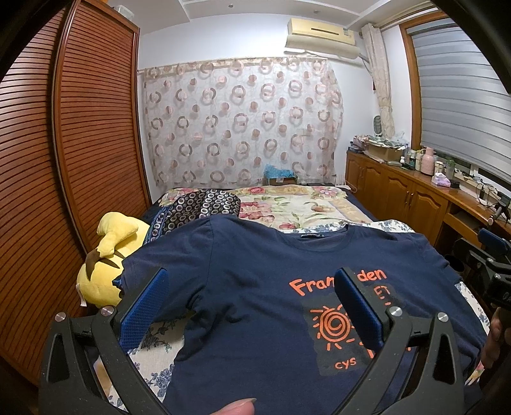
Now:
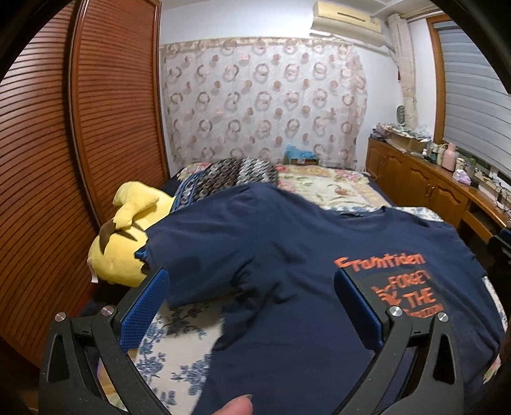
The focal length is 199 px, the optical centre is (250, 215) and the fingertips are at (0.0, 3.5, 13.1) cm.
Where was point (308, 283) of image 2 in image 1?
[260, 305]
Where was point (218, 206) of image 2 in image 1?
[182, 238]
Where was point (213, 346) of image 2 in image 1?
[175, 357]
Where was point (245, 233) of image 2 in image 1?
[202, 263]
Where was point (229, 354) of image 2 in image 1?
[189, 365]
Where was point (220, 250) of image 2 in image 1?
[179, 279]
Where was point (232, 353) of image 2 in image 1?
[191, 364]
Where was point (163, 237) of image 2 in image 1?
[135, 267]
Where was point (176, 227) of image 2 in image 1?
[147, 258]
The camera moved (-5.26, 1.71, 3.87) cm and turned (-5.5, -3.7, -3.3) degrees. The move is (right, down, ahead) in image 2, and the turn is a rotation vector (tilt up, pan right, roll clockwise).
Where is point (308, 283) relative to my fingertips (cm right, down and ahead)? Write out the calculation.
Match in image 1: (260, 305)
Lens distortion: too large to triangulate
Depth ≈ 25.2 cm
Right of the camera ≈ 7.9 cm
Down from the camera ≈ 9.3 cm
Offset = (right, down, depth) − fingertips = (7.9, 9.3, 25.2) − (0.0, 3.5, 13.1) = (7.9, 5.8, 12.1) cm
Would the fingertips close on that exact spot? no
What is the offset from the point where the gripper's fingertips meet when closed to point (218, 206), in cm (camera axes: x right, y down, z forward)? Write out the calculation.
Match in image 1: (182, 238)
Lens distortion: too large to triangulate
Depth ≈ 31.8 cm
Right of the camera ≈ -5.2 cm
Down from the camera ≈ -1.6 cm
Offset = (right, down, depth) − fingertips = (-5.2, -1.6, 31.8) − (0.0, 3.5, 13.1) = (-5.2, -5.1, 18.7) cm
Would the fingertips close on that exact spot? no
